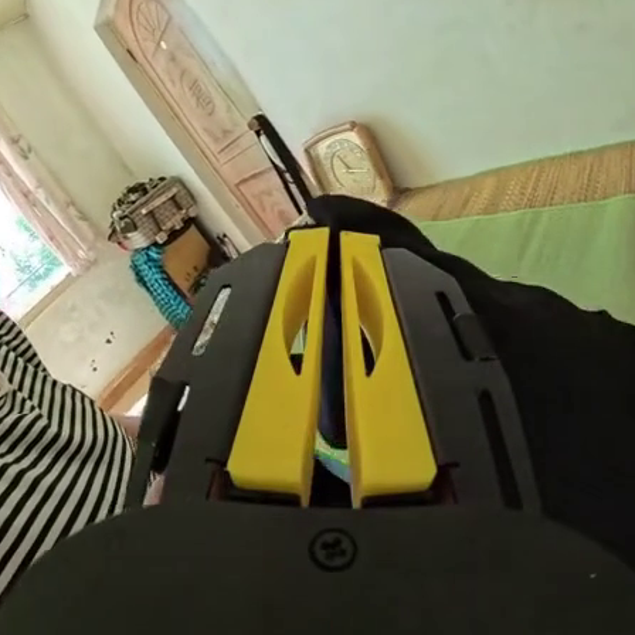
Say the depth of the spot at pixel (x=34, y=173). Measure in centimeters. 243.9 cm, roughly.
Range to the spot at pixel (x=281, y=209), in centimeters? 212.0 cm or so.
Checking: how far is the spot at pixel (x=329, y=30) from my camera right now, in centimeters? Looks like 102.6 cm.
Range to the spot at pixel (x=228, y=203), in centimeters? Close to 238.1 cm.
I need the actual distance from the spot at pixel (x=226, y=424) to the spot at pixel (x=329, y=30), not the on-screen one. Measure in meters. Close to 1.317 m.
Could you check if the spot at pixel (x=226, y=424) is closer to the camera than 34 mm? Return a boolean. False
